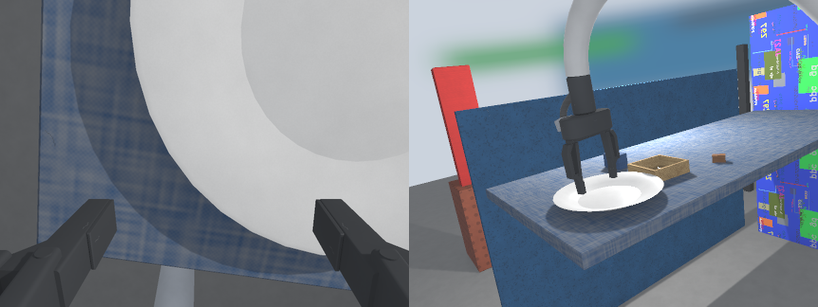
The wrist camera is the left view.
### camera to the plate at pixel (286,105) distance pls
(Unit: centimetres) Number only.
17.7

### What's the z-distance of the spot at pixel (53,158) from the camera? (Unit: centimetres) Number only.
18.9

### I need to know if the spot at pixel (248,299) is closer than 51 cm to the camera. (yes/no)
no

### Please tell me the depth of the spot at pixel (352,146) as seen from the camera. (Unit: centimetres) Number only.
18.5

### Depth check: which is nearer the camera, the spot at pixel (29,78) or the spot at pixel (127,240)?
spot at pixel (127,240)

